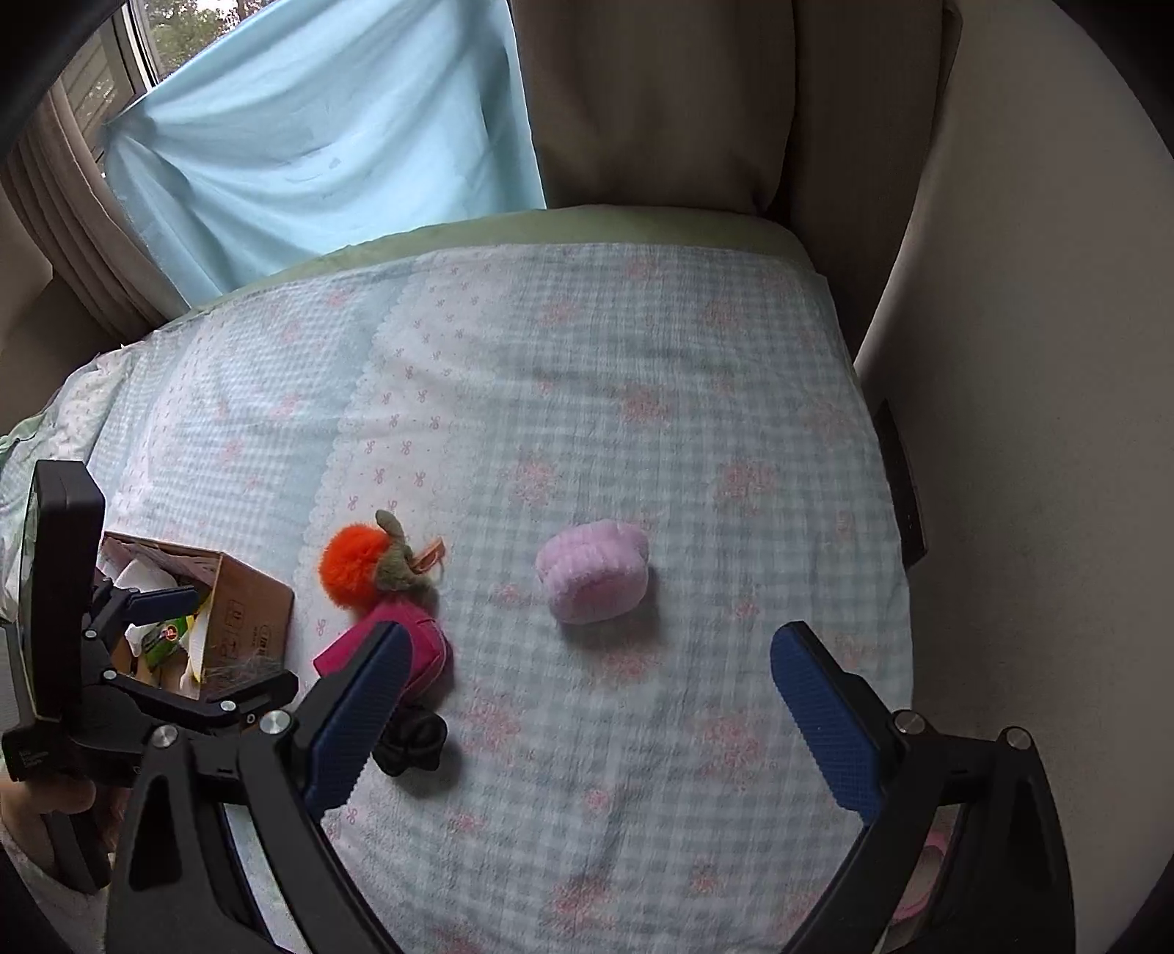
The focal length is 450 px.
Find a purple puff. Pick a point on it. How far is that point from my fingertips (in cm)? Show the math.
Where the fingertips would meet: pixel (592, 626), depth ≈ 12.9 cm
Purple puff: pixel (593, 571), depth ≈ 27.6 cm
Ahead = object depth − fingertip depth = 27.6 − 12.9 = 14.7 cm
Right of the fingertips ≈ 0.2 cm
Down from the fingertips ≈ 0.6 cm
Straight-line distance = √(ahead² + right² + down²) = √(14.7² + 0.2² + 0.6²) = 14.7 cm
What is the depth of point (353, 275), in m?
0.573
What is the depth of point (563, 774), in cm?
27.1
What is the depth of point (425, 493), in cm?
38.6
